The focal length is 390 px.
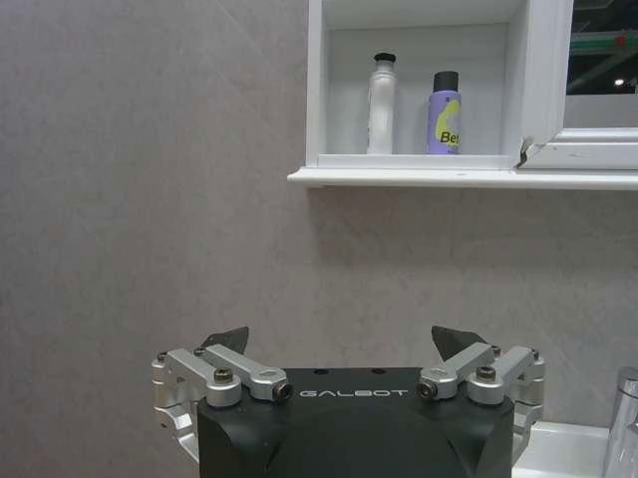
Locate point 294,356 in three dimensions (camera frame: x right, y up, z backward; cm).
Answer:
(-4.8, -19.4, -66.9)

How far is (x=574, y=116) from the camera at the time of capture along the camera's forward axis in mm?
549

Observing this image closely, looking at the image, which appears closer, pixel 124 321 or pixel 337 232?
pixel 337 232

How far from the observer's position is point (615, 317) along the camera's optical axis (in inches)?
22.93

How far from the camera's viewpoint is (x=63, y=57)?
2.217 feet

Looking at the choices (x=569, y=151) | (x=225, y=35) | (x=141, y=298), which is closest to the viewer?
(x=569, y=151)

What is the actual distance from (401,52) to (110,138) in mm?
514

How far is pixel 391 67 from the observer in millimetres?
553

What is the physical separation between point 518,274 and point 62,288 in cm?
80.1

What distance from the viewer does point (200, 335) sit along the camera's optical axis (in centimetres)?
69.1

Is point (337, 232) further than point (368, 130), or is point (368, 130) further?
point (337, 232)

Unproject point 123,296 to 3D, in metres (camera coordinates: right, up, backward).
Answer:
(-0.364, -0.097, -0.705)

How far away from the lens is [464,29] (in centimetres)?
58.0

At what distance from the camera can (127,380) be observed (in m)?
0.720

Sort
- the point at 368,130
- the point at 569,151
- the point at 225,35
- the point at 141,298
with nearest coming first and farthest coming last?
1. the point at 569,151
2. the point at 368,130
3. the point at 225,35
4. the point at 141,298

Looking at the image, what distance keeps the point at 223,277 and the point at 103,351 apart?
0.283 meters

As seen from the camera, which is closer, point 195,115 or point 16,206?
point 195,115

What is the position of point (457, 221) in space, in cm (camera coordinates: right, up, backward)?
(21.0, 3.4, -60.6)

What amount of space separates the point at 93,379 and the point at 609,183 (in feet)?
2.914

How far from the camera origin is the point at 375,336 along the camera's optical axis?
64.4 cm

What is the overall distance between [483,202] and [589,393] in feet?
1.119

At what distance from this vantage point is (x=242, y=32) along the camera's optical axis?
0.633 metres

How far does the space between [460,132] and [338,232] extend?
24.3cm
